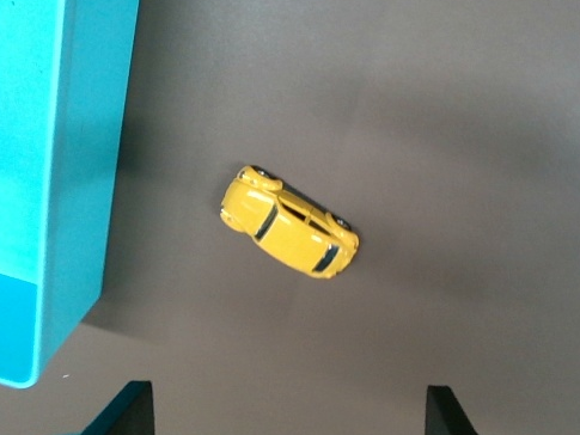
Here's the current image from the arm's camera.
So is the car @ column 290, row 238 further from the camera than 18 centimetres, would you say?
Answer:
yes
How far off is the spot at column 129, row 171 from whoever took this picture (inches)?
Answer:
The spot at column 129, row 171 sits about 14.2 inches away.
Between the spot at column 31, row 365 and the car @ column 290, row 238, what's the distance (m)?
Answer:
Estimated: 0.202 metres.
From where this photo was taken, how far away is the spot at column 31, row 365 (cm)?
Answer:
About 33.2 centimetres from the camera.
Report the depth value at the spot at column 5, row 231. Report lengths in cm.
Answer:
The camera is 39.2 centimetres from the spot at column 5, row 231.
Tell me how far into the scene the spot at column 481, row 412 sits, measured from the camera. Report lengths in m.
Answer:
0.393 metres, roughly.
